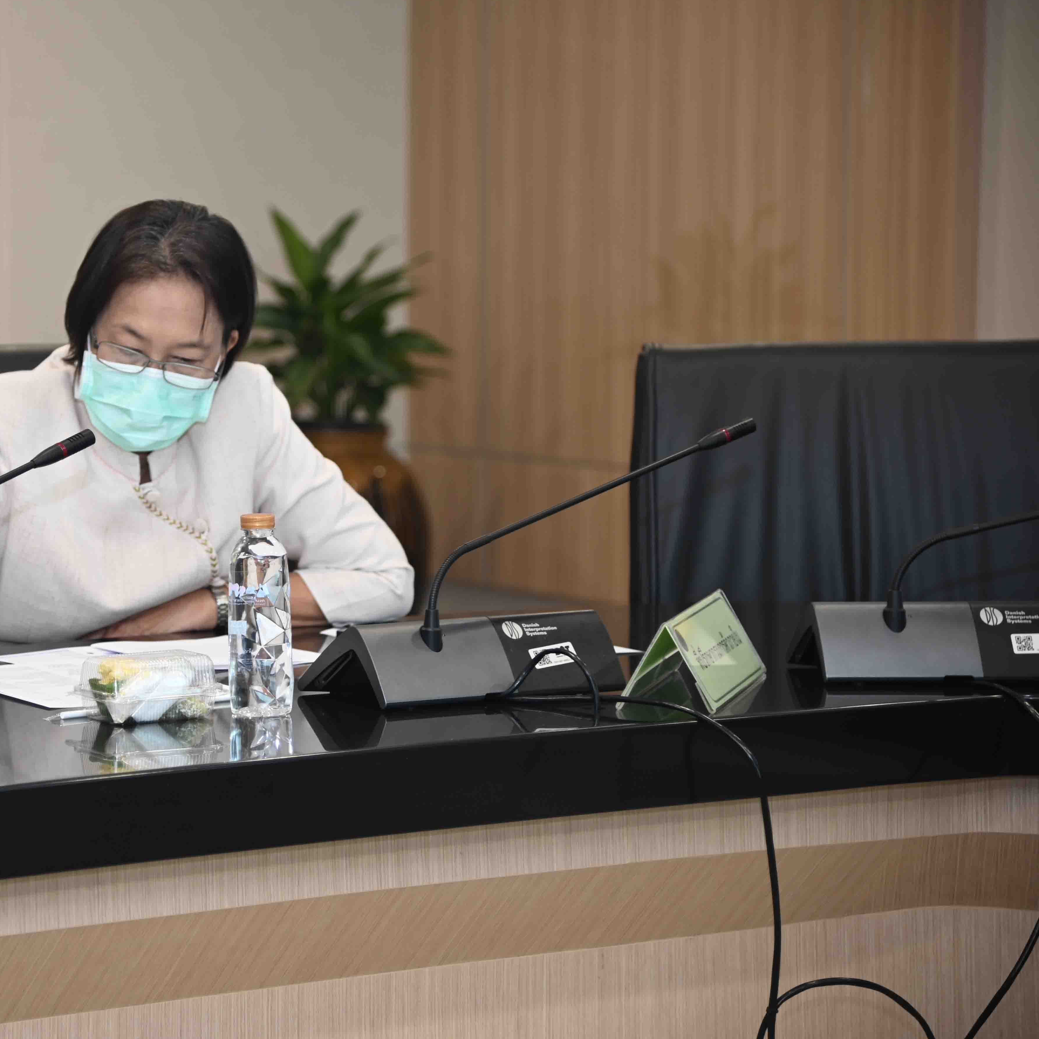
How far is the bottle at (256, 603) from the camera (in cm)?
369.3
